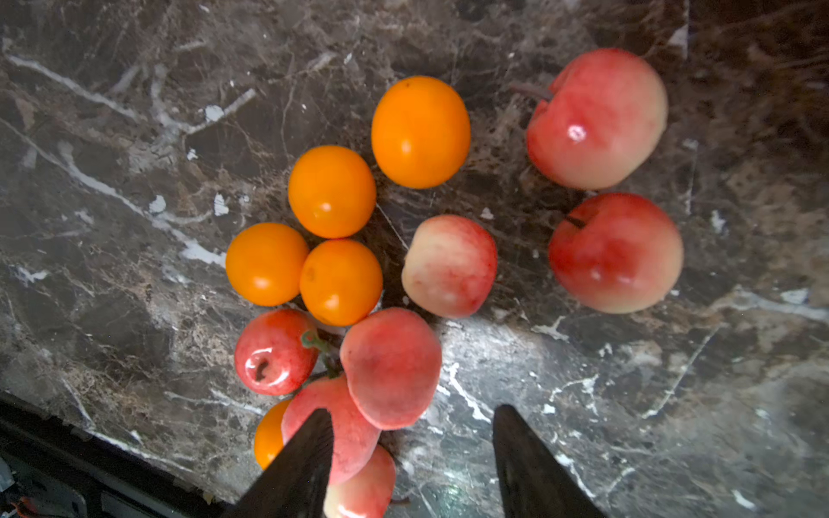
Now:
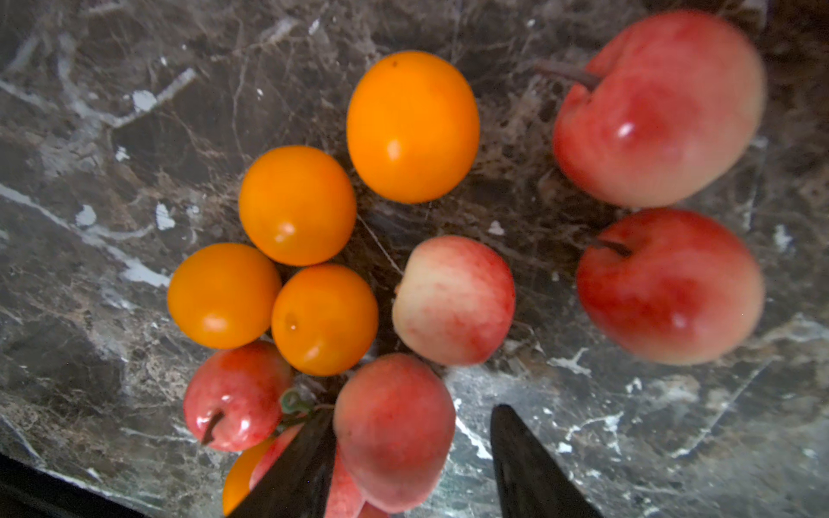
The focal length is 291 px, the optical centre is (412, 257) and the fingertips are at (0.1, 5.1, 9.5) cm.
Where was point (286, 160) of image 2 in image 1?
[325, 155]
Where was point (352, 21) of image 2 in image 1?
[376, 54]
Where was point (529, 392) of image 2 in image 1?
[516, 356]
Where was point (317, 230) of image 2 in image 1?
[346, 208]
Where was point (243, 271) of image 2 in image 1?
[284, 244]
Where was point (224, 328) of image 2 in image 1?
[269, 286]
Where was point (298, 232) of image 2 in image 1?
[332, 209]
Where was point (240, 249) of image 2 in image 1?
[282, 227]
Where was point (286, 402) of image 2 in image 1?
[305, 338]
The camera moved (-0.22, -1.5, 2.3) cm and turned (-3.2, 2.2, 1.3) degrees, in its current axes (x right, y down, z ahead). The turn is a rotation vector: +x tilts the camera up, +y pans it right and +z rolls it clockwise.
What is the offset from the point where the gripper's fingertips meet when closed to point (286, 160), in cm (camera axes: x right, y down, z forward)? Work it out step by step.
Match in image 1: (325, 155)
Lens distortion: small
Without the rotation = (325, 155) rotated by (3.2, -2.2, -1.3) degrees = (308, 137)
Parallax in y = 137 - 160 = -23 px
Pixels from centre = 137 - 257 = -120 px
Depth = (focal length * move down - pixels from centre * move ahead) / parallax = (291 * (-1.5) - (-120) * 2.3) / (-23) = (-436.5 - (-276)) / (-23) = -160.5 / (-23) = 7.0 cm
Right of the camera = (x - centre x) * depth / focal length = (286 - 412) * 7.0 / 291 = -3.0 cm
Down from the camera = (y - centre y) * depth / focal length = (160 - 257) * 7.0 / 291 = -2.3 cm
Offset = (right, down, depth) - fingertips = (-3.0, -2.3, 7.0) - (0.1, 5.1, 9.5) = (-3.1, -7.4, -2.5) cm
Would closing now pinch that exact spot? no
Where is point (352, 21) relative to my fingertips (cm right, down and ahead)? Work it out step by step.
Match in image 1: (376, 54)
Lens distortion: small
Without the rotation = (376, 54) rotated by (3.2, -2.2, -1.3) degrees = (358, 29)
Parallax in y = 29 - 21 = 8 px, too small to triangulate
Depth by eye: about 8.5 cm
Right of the camera: about -1.8 cm
Down from the camera: about -6.5 cm
Offset = (right, down, depth) - fingertips = (-1.8, -6.5, 8.5) - (0.1, 5.1, 9.5) = (-1.9, -11.6, -1.0) cm
Would closing now pinch that exact spot? no
